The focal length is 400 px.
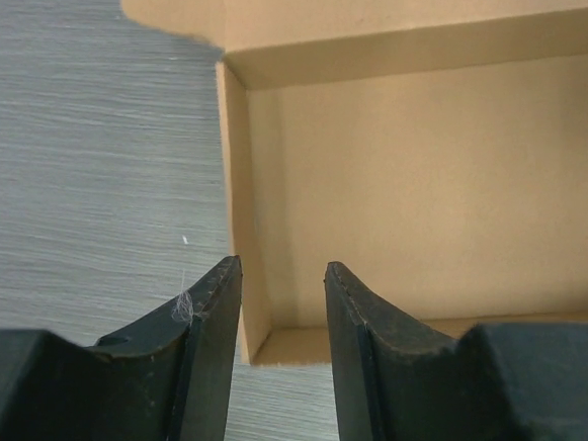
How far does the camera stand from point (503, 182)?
28.4 centimetres

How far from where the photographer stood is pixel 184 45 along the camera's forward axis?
1.036 ft

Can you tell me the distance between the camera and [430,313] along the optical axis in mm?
294

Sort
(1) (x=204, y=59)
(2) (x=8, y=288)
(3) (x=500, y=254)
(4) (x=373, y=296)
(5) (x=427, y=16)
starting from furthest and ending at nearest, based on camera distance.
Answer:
(2) (x=8, y=288)
(1) (x=204, y=59)
(3) (x=500, y=254)
(5) (x=427, y=16)
(4) (x=373, y=296)

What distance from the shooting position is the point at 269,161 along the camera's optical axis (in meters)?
0.309

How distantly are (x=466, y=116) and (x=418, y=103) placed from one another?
0.114 ft

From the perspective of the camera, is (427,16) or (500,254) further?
(500,254)

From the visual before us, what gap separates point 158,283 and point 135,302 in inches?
1.08

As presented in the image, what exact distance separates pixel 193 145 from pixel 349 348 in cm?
26.3

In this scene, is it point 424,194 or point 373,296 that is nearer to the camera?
point 373,296

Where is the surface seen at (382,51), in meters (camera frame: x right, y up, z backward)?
(0.057, 0.111, -0.259)

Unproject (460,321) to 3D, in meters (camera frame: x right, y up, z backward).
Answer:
(0.120, -0.073, -0.287)

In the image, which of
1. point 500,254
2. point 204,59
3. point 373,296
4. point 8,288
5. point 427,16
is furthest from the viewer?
point 8,288

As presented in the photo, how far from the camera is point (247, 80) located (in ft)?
0.955

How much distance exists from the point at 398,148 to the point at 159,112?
0.630ft

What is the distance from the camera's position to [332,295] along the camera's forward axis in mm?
121

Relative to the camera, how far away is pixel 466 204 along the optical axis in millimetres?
288

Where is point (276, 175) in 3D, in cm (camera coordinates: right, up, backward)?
(-1.3, 3.5, -30.8)

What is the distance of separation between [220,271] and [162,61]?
0.255 m

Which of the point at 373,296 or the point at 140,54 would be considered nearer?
the point at 373,296

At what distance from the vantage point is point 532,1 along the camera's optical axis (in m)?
0.224

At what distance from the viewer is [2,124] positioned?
34.3 cm

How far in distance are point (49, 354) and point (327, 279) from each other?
104mm
